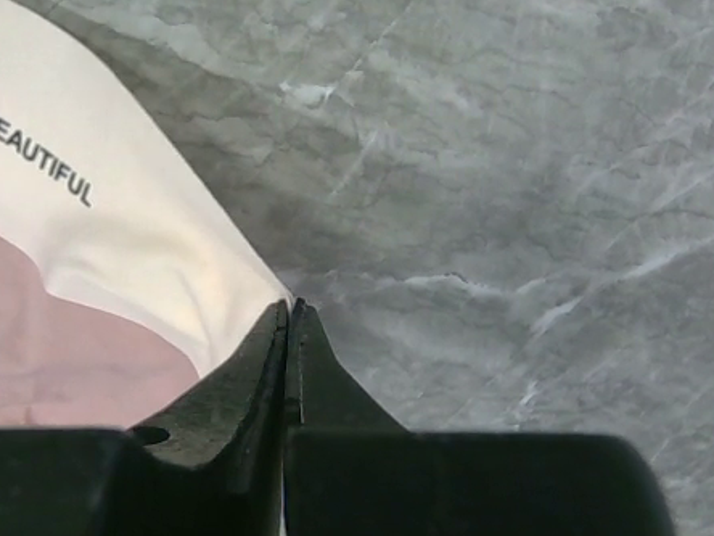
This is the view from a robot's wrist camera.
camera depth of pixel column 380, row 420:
0.084 m.
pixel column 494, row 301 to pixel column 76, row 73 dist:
0.166 m.
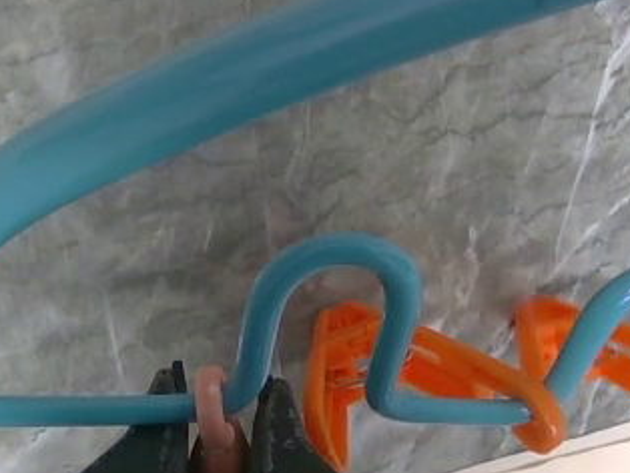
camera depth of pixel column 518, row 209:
0.199 m.
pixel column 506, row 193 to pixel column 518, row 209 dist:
0.006 m.
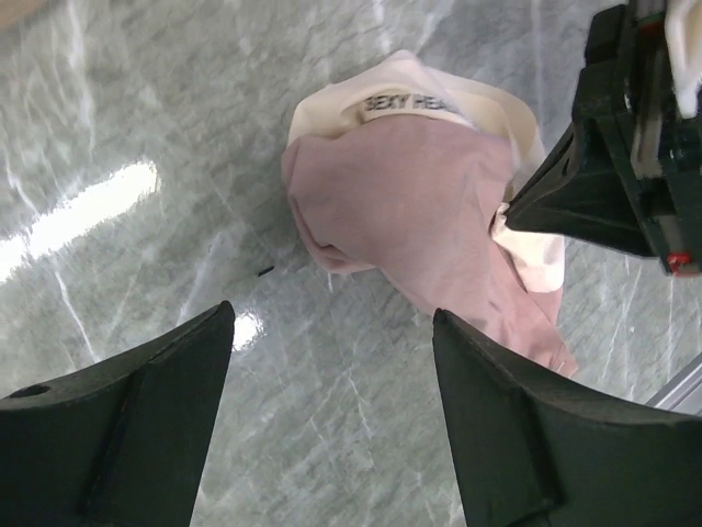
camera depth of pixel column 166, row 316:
0.223 m.
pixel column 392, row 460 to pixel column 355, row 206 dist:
0.181 m.
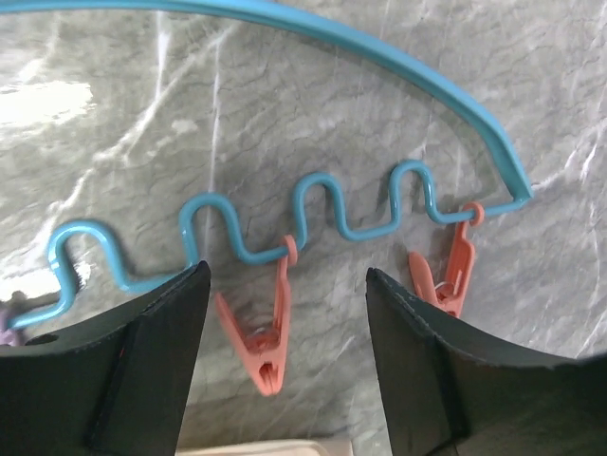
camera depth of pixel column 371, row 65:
0.158 m.
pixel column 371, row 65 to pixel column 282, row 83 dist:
0.040 m.
